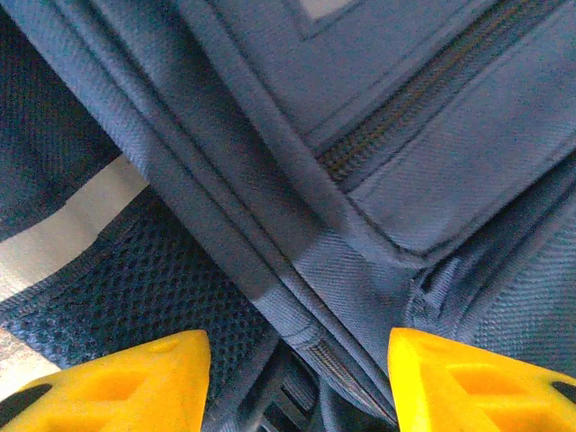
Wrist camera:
1. Is the point at x=125, y=363 less than 0.044 m away from where the picture was taken?
no
2. Is the point at x=518, y=391 less than 0.15 m out from the lens?
yes
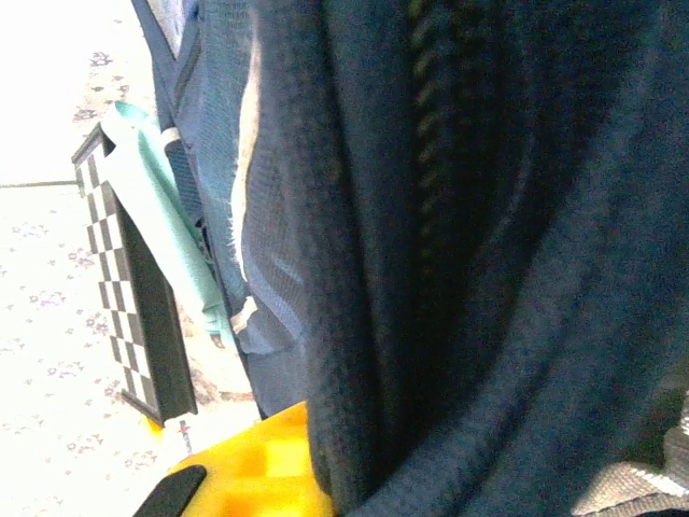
3. Is the point at x=50, y=245 less than 1 m away from where the picture was taken?
yes
4. Is the point at x=216, y=311 less than 0.8 m out from the lens?
yes
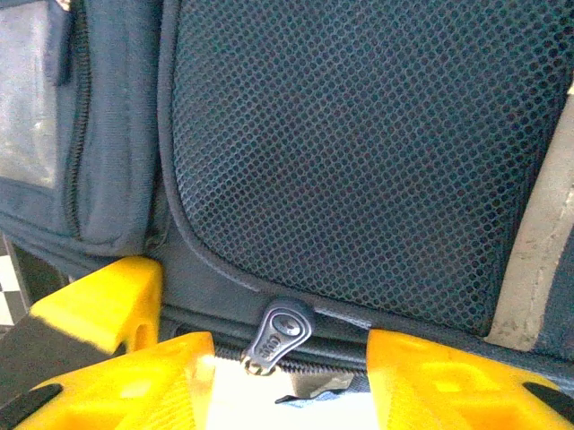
5. Is the point at x=319, y=132 less than 0.19 m away from where the picture was taken?
yes
6. Is the point at x=515, y=382 less than 0.031 m out from the lens?
no
